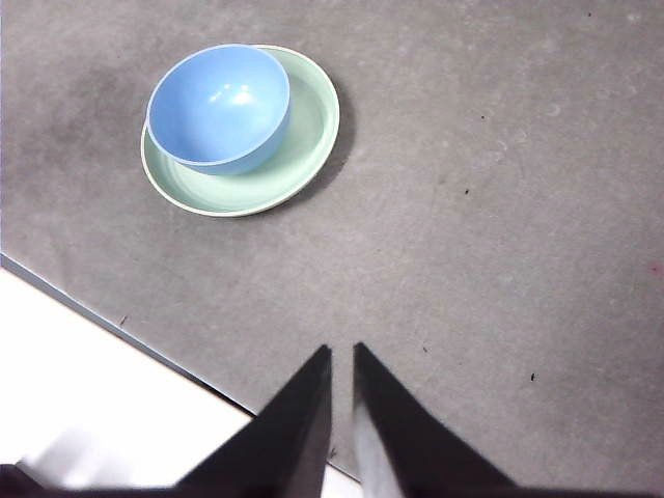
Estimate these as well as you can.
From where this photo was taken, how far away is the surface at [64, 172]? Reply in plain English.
Close to 19.6 inches.
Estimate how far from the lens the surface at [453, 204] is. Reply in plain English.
Roughly 16.6 inches.
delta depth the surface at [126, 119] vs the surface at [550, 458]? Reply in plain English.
The surface at [126, 119] is 7.0 inches farther back.
